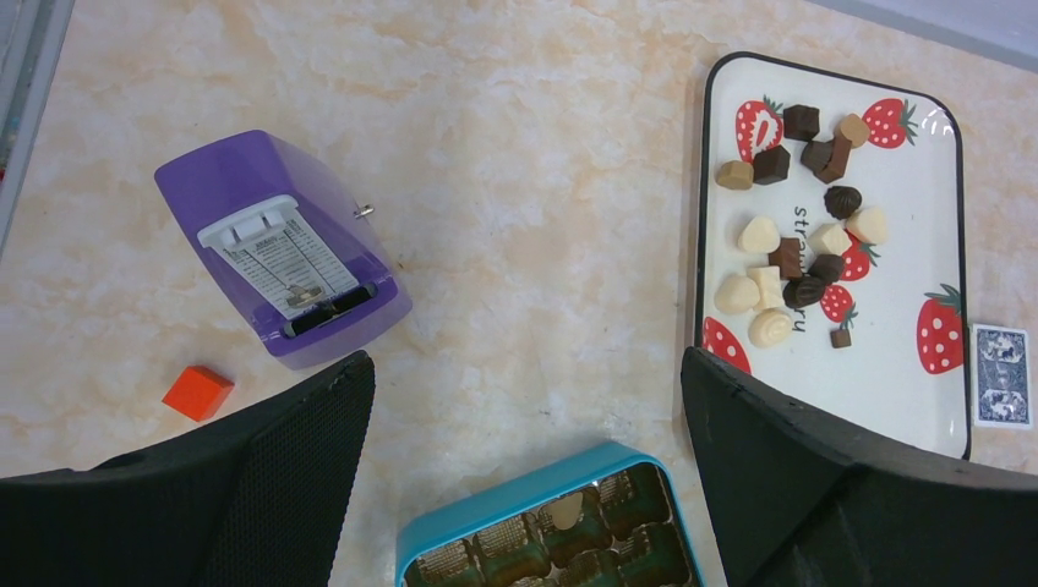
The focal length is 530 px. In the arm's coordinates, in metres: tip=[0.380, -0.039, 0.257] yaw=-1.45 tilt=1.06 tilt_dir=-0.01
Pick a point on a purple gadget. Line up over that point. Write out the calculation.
Purple gadget: at (288, 245)
Spot straight below the gripper: (452, 377)
Offset right in the image ~ -0.081 m
Offset up in the image ~ 0.048 m
Image right, in the arm's axes = (cos(yaw), sin(yaw)) = (cos(-1.45), sin(-1.45)) = (0.121, -0.993)
Image up, in the arm's axes = (-sin(yaw), cos(yaw)) = (0.993, 0.121)
Move = offset right * image right + offset up * image up = -0.081 * (0.121, -0.993) + 0.048 * (0.993, 0.121) = (0.038, 0.086) m
New position = tip + move = (0.380, -0.039) + (0.038, 0.086) = (0.418, 0.047) m
Length of the move = sqrt(0.038**2 + 0.086**2) = 0.094 m
Lined up to begin with (within 0.02 m)? 0.094 >= 0.02, so no
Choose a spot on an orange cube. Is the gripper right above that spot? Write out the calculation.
Orange cube: at (197, 391)
Spot straight below the gripper: (452, 377)
Offset right in the image ~ -0.155 m
Offset up in the image ~ -0.010 m
Image right, in the arm's axes = (cos(yaw), sin(yaw)) = (cos(-1.45), sin(-1.45)) = (0.121, -0.993)
Image up, in the arm's axes = (-sin(yaw), cos(yaw)) = (0.993, 0.121)
Move = offset right * image right + offset up * image up = -0.155 * (0.121, -0.993) + (-0.010) * (0.993, 0.121) = (-0.029, 0.153) m
New position = tip + move = (0.380, -0.039) + (-0.029, 0.153) = (0.351, 0.114) m
Length of the move = sqrt((-0.029)**2 + 0.153**2) = 0.156 m
Lined up (within 0.02 m)? 0.156 >= 0.02, so no
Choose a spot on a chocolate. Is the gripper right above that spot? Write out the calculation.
Chocolate: at (784, 257)
Spot straight below the gripper: (452, 377)
Offset right in the image ~ 0.265 m
Offset up in the image ~ 0.099 m
Image right, in the arm's axes = (cos(yaw), sin(yaw)) = (cos(-1.45), sin(-1.45)) = (0.121, -0.993)
Image up, in the arm's axes = (-sin(yaw), cos(yaw)) = (0.993, 0.121)
Move = offset right * image right + offset up * image up = 0.265 * (0.121, -0.993) + 0.099 * (0.993, 0.121) = (0.130, -0.251) m
New position = tip + move = (0.380, -0.039) + (0.130, -0.251) = (0.510, -0.290) m
Length of the move = sqrt(0.130**2 + (-0.251)**2) = 0.283 m
Lined up (within 0.02 m)? 0.283 >= 0.02, so no
